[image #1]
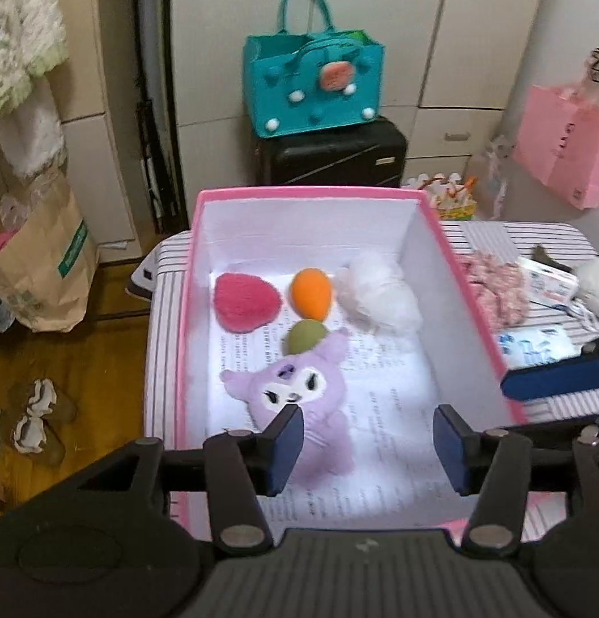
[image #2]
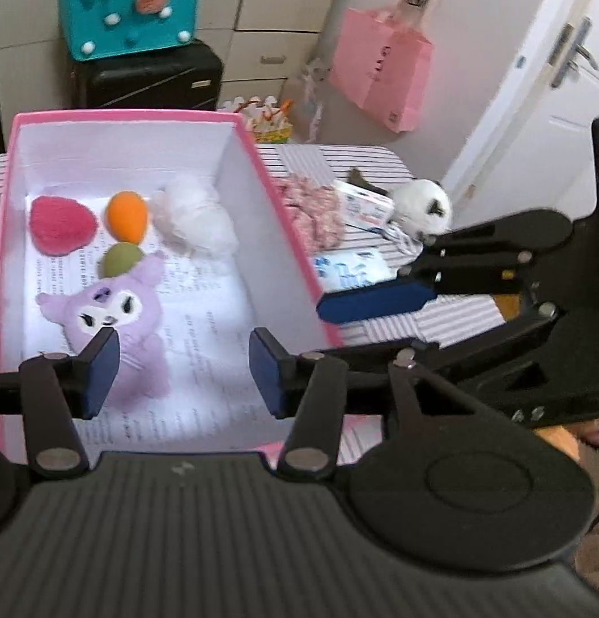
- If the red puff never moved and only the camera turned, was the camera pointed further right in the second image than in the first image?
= yes
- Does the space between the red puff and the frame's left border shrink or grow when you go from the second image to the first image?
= grow
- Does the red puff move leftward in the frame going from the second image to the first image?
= no
